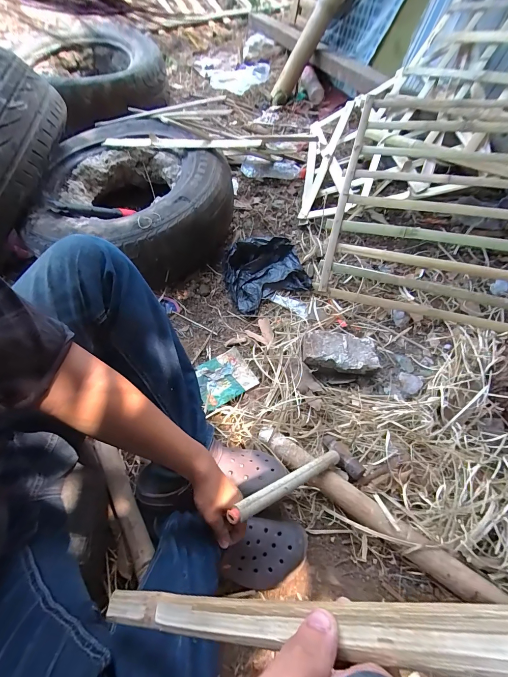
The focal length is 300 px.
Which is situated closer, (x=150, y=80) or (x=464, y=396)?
(x=464, y=396)

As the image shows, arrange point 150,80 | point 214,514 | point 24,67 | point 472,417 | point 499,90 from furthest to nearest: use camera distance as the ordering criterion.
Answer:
point 150,80 → point 499,90 → point 24,67 → point 472,417 → point 214,514

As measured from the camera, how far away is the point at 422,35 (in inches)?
50.97

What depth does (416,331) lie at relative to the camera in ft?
2.498

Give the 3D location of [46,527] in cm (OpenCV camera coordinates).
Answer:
(-26.6, 24.2, 38.3)

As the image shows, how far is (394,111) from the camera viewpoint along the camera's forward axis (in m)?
0.951

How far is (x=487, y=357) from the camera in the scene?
2.127ft

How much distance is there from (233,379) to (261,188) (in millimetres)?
718

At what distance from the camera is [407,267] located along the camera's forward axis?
0.850m

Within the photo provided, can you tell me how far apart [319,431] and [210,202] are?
0.604 meters

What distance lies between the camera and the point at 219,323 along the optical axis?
2.614 ft

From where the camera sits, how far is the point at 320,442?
633mm

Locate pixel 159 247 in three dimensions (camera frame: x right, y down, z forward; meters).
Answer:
(-0.235, -0.227, 0.743)

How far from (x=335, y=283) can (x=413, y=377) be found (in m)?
0.317

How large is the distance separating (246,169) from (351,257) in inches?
20.44

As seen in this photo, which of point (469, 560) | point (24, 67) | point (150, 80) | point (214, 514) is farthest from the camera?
point (150, 80)

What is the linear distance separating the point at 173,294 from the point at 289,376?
41.0 cm

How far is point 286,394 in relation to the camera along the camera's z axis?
0.666m

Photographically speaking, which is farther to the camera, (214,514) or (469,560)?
(469,560)

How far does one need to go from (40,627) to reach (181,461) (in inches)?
7.62

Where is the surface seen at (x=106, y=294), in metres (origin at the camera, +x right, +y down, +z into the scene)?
(-0.211, -0.063, 0.430)

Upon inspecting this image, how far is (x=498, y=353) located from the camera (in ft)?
2.135
